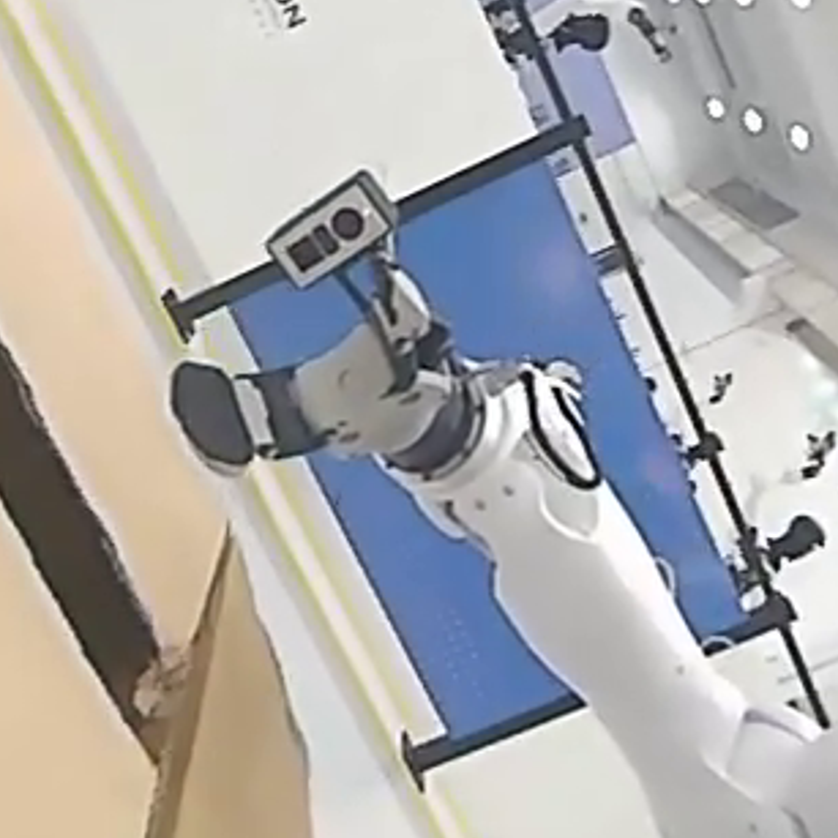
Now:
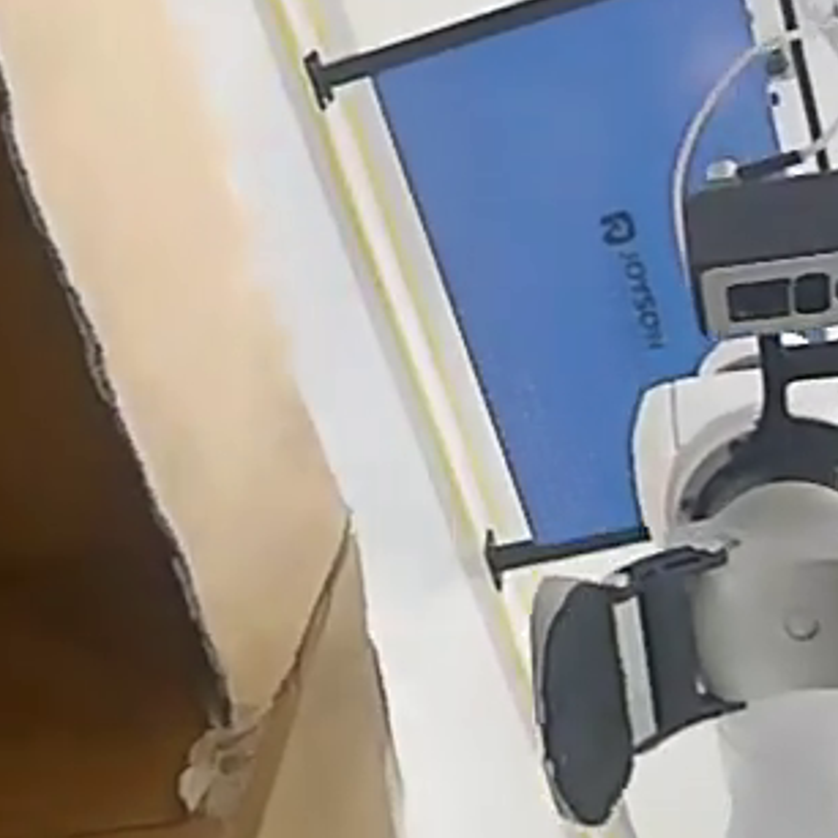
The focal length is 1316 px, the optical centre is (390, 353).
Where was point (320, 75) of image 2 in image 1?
[179, 310]
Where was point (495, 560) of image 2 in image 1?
[414, 761]
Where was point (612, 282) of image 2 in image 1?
hidden
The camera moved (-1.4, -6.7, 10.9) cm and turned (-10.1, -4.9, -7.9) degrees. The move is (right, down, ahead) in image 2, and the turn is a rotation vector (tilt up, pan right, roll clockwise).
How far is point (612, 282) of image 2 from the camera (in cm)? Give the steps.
Same point in image 1: hidden, so can't triangulate
Depth ≈ 331.2 cm
